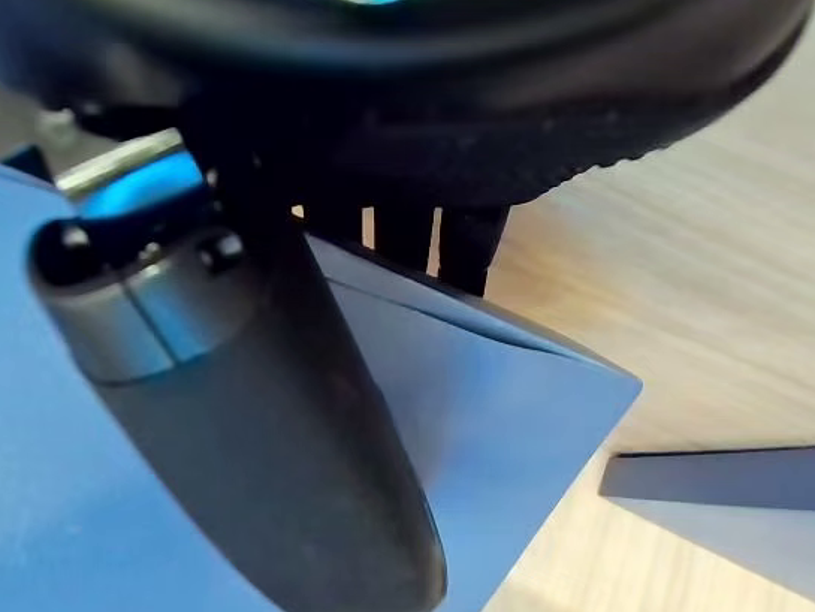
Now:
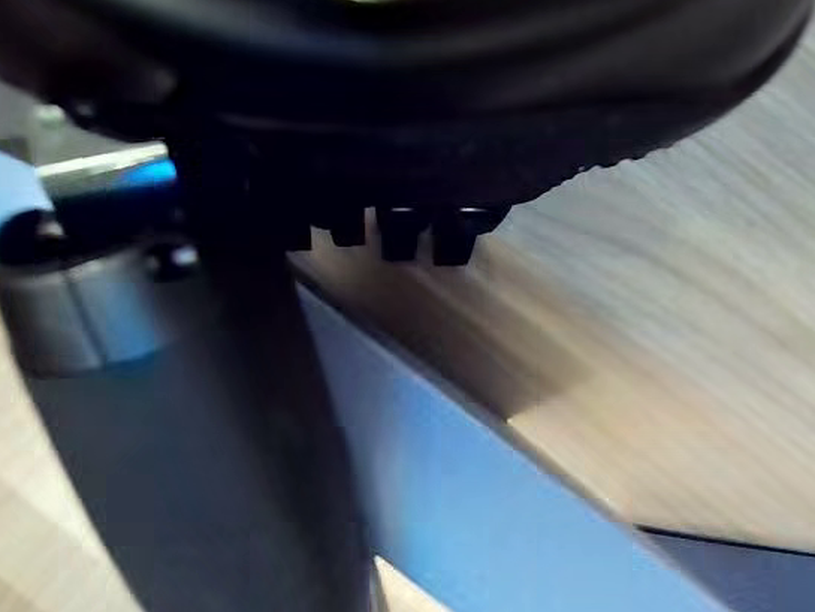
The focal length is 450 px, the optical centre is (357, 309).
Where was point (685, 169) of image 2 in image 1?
[557, 212]
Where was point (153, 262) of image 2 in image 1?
moved
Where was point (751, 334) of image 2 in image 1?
[641, 298]
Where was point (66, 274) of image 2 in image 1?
moved
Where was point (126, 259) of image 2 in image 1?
moved
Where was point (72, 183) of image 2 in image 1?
moved
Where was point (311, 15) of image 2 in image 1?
on the gripper
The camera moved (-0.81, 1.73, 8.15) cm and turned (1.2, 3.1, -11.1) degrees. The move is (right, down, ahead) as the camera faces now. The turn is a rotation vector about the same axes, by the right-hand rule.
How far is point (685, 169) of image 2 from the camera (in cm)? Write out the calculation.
Match in image 1: (557, 212)
Lens distortion: small
With the camera's turn undone = (557, 212) rotated by (-1.2, -3.1, 11.1) degrees = (542, 261)
Disparity in x = 542 − 685 = -143 px
Pixels from centre = 542 − 357 = 185 px
Depth = (focal length × move right − pixels from centre × move ahead) ÷ disparity = (450 × (-0.81) − 185 × 8.15) ÷ (-143) = (-364.5 − 1507.75) ÷ (-143) = -1872.25 ÷ (-143) = 13.1 cm
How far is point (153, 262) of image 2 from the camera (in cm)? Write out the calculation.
Match in image 1: it moved, so can't triangulate
Depth ≈ 5.9 cm
